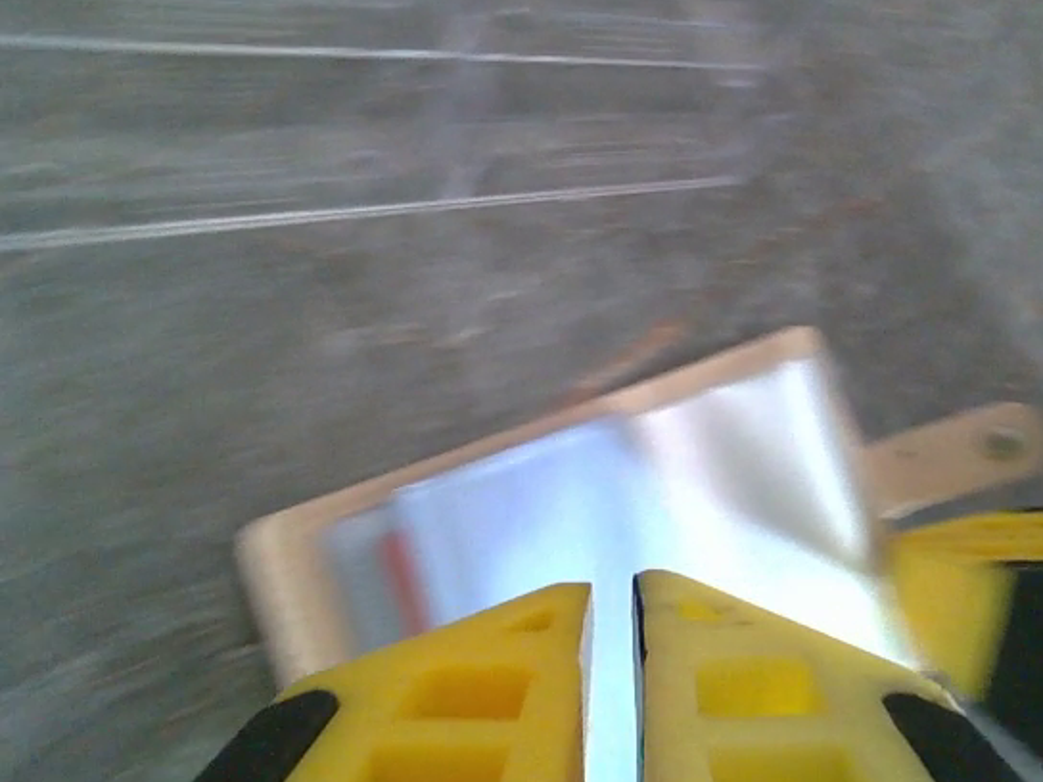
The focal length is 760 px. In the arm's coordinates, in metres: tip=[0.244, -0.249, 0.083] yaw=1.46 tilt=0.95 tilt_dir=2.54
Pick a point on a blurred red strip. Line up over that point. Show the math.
Blurred red strip: pixel (394, 574)
Where the gripper would land: (451, 614)
Error right in the picture ≈ -0.010 m
Error up in the picture ≈ 0.007 m
Picture right, in the arm's axes = (cos(yaw), sin(yaw)) = (cos(1.46), sin(1.46)) = (0.111, 0.994)
Picture up, in the arm's axes = (-sin(yaw), cos(yaw)) = (-0.994, 0.111)
Move = error right × picture right + error up × picture up = -0.010 × (0.111, 0.994) + 0.007 × (-0.994, 0.111) = (-0.008, -0.009) m
New position = tip + move = (0.244, -0.249) + (-0.008, -0.009) = (0.236, -0.258) m
Distance to move = √((-0.008)² + (-0.009)²) = 0.012 m
Already lined up (within 0.02 m)? 0.012 < 0.02, so yes
